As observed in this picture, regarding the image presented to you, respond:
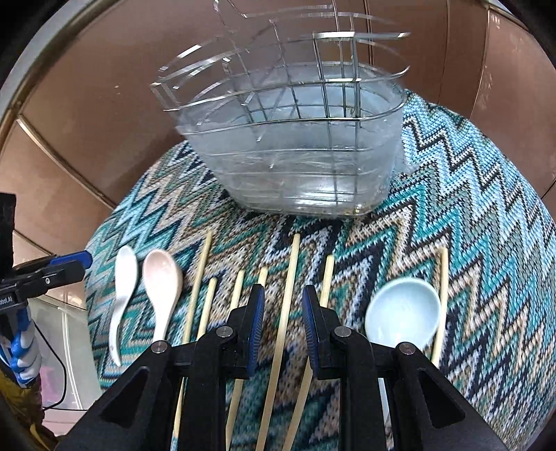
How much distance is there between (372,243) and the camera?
0.488 ft

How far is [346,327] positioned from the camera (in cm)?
8.2

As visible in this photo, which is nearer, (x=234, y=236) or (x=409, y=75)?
(x=234, y=236)

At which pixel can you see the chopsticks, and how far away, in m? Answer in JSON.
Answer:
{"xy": [210, 298], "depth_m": 0.155}

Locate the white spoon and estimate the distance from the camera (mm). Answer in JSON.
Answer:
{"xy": [121, 291], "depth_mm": 175}

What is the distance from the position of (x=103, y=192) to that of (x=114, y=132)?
124mm

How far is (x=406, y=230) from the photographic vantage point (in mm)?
146

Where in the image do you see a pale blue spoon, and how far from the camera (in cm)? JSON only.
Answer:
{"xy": [403, 312], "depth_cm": 10.8}

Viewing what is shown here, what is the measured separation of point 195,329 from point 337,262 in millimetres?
121

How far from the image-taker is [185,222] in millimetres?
199

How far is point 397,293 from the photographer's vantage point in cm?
10.9

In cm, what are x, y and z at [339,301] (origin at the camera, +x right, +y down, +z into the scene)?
(3.8, 4.4, 13.6)

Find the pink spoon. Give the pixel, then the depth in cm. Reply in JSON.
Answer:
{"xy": [161, 281], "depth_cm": 15.8}

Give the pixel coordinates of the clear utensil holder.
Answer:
(295, 146)

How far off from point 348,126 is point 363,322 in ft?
0.384

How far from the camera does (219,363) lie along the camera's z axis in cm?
6.2

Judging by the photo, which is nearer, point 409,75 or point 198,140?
point 198,140

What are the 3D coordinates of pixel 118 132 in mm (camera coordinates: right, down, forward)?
(-244, -154, 219)

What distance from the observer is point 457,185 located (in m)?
0.150

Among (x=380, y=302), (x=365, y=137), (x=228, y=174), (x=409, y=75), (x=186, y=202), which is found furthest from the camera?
(x=409, y=75)

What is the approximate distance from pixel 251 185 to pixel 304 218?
51 mm

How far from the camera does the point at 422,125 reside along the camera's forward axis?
0.188 m
